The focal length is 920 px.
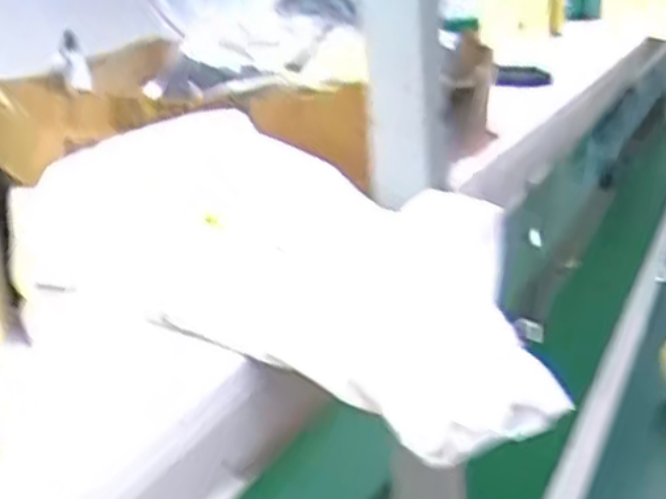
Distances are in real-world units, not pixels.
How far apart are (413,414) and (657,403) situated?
974 millimetres

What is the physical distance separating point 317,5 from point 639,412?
0.85 m

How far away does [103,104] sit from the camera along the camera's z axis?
2.471 feet

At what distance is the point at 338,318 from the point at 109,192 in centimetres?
21.7

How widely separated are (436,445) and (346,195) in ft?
0.57

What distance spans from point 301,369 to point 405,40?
0.22 m

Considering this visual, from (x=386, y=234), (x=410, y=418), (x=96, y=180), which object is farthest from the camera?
(x=96, y=180)

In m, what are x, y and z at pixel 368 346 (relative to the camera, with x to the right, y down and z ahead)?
(0.018, 0.050, 0.475)

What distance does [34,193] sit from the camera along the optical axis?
2.123ft

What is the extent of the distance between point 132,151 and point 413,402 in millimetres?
291

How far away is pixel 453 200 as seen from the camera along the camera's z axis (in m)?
0.48

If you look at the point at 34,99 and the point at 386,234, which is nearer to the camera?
the point at 386,234

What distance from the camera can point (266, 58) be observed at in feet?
2.53

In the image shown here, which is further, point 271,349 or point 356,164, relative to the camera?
point 356,164

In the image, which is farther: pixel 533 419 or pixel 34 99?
pixel 34 99

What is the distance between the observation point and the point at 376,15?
575 mm

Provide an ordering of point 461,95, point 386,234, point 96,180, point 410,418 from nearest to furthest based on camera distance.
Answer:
point 410,418
point 386,234
point 96,180
point 461,95

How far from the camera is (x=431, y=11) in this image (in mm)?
570

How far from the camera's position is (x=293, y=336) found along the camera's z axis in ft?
1.59

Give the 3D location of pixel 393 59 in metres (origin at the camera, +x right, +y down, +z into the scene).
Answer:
(0.038, -0.119, 0.575)

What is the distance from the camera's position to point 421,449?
0.46 meters

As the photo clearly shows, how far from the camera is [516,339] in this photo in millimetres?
535

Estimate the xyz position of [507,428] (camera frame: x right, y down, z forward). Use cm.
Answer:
(9.4, 9.6, 49.1)
